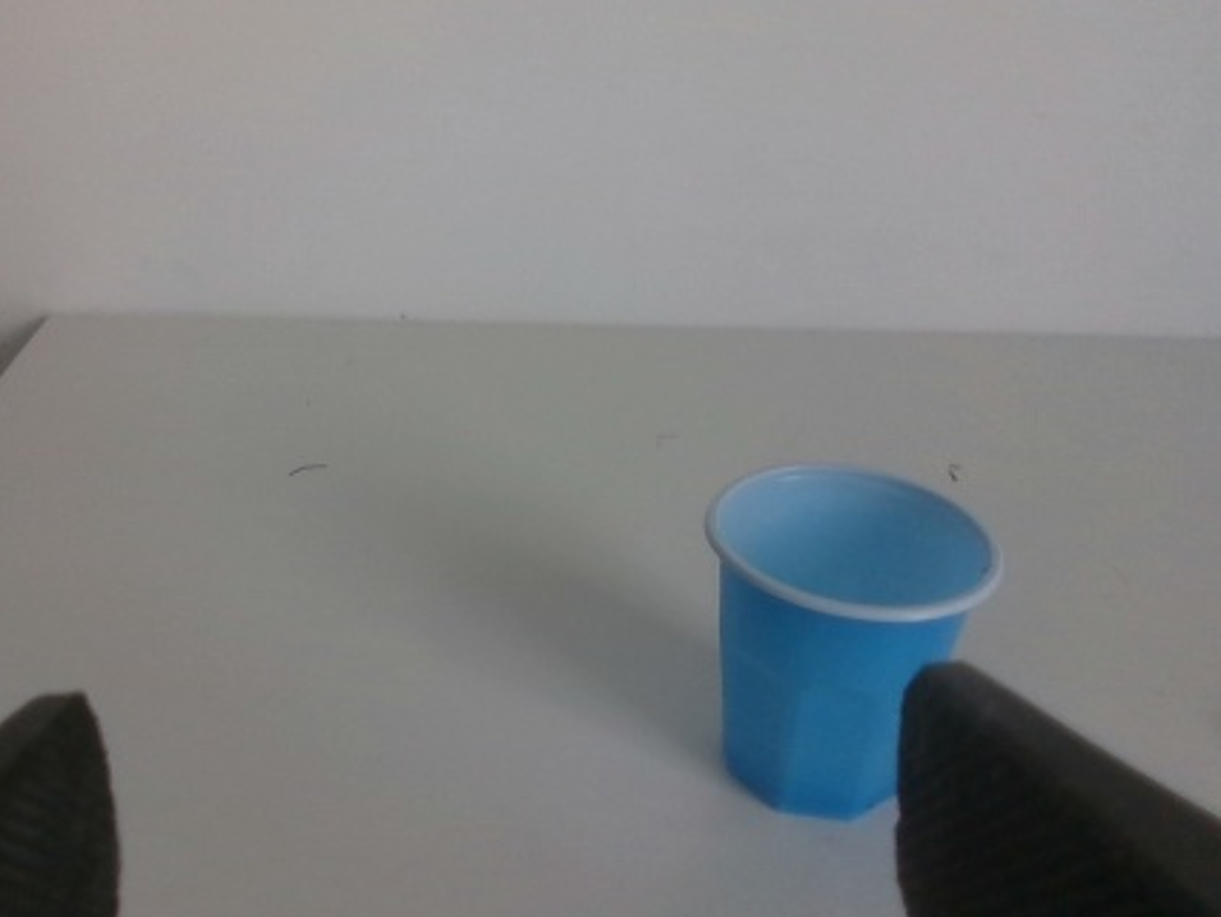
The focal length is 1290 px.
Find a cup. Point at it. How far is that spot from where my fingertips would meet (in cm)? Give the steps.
Where the fingertips would meet: pixel (527, 759), depth: about 11.9 cm
Cup: pixel (858, 557), depth: about 36.3 cm
Ahead = object depth - fingertip depth = 36.3 - 11.9 = 24.4 cm
Right of the fingertips: about 10.0 cm
Down from the fingertips: about 0.2 cm
Straight-line distance = sqrt(ahead^2 + right^2 + down^2) = sqrt(24.4^2 + 10.0^2 + 0.2^2) = 26.4 cm
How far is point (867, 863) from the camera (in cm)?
33.5
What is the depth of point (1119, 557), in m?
0.474
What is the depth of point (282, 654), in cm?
41.1
